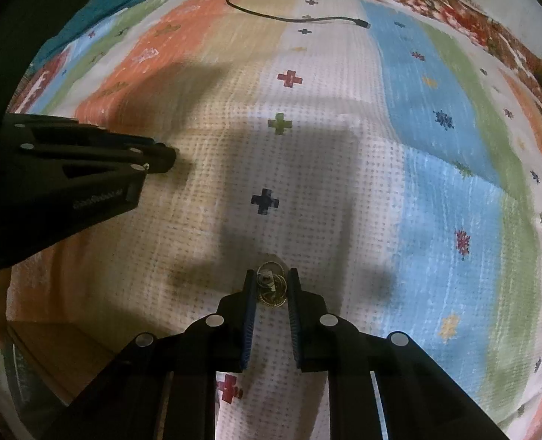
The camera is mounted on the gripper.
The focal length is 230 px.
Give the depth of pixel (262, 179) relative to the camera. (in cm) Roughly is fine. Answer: 14 centimetres
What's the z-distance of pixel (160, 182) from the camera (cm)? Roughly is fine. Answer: 14 centimetres
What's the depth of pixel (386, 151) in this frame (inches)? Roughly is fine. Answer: 5 inches
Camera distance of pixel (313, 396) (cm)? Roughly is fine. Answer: 10 centimetres
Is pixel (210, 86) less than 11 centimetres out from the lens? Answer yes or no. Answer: no
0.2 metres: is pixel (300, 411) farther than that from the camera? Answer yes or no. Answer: no
